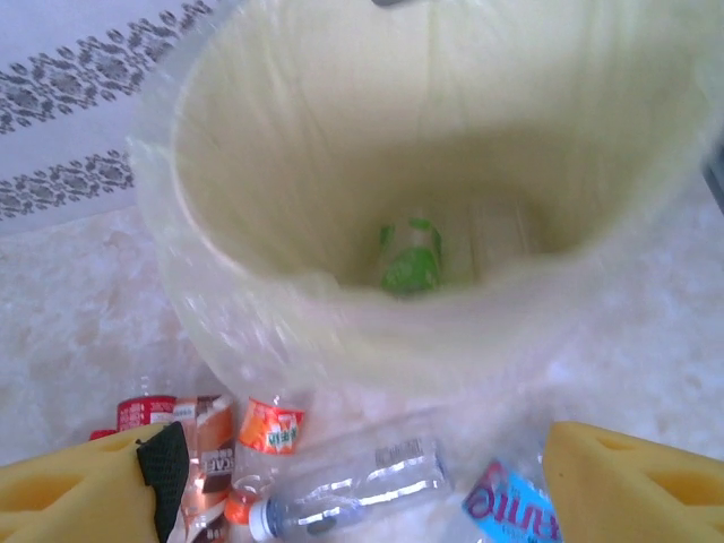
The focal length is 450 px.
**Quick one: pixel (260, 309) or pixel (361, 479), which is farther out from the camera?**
pixel (361, 479)

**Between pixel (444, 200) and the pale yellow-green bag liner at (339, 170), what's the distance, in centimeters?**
13.7

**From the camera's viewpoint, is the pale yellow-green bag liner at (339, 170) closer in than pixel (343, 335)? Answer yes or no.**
No.

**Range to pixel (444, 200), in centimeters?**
48.1

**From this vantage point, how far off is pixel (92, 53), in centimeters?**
45.2

